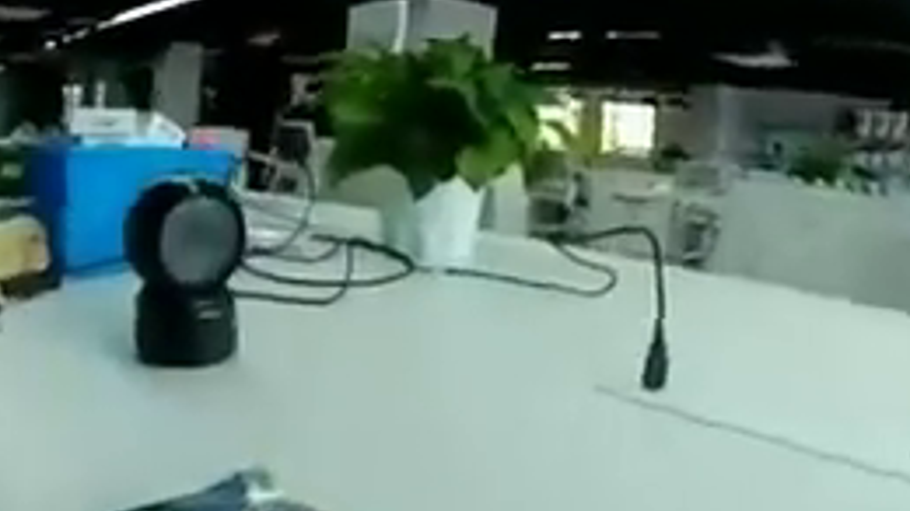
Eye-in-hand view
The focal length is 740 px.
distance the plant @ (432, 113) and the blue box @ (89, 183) 43.6 cm
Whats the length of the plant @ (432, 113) 27.3 cm
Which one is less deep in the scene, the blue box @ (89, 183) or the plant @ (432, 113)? The blue box
